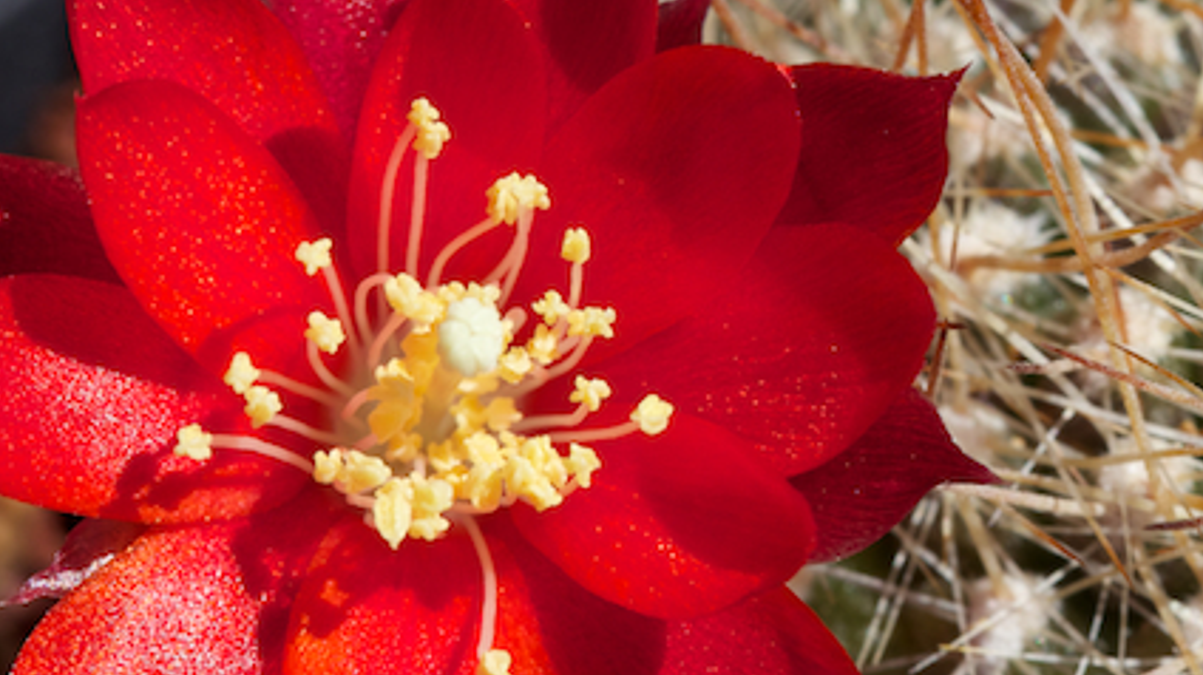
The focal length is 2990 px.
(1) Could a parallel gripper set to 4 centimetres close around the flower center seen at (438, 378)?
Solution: Yes
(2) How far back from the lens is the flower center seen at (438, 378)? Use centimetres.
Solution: Its depth is about 8.8 centimetres.
